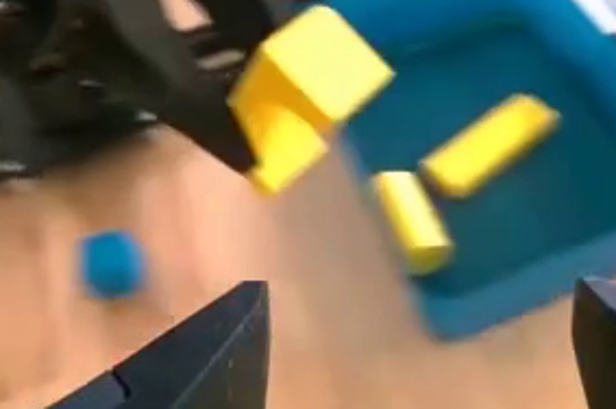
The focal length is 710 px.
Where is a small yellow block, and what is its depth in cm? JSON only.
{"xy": [514, 122], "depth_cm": 48.0}
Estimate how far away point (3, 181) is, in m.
0.53
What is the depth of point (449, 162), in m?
0.47
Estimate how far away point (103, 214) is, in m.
0.50
